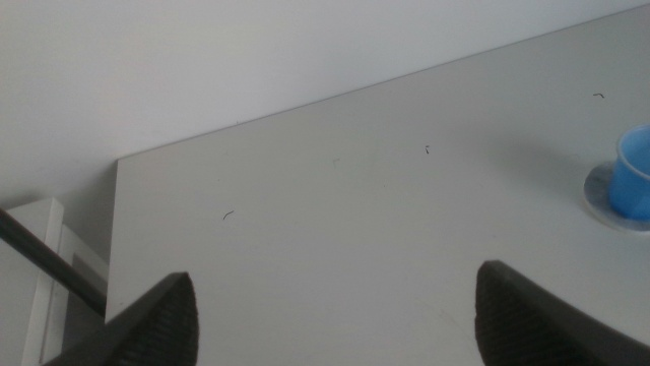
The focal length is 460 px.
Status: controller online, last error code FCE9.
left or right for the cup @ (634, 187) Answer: right
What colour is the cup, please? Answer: Bright blue.
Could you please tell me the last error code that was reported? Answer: The last error code reported was FCE9.
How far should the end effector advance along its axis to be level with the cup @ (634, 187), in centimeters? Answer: 29.3
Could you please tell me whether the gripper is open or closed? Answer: The gripper is open.
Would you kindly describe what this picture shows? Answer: Two dark gripper fingers reach over a mostly bare, pale grey-white surface with a few small dark marks, with a blue cup on a round silvery-grey base at the right edge and a white object and a dark bar at the left.
